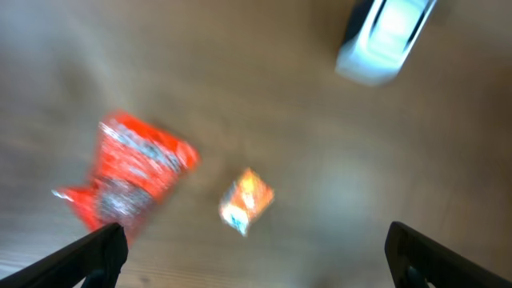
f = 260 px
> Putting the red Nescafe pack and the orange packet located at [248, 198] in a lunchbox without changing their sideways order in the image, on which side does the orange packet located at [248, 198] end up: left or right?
Right.
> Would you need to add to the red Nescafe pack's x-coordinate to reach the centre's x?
Yes.
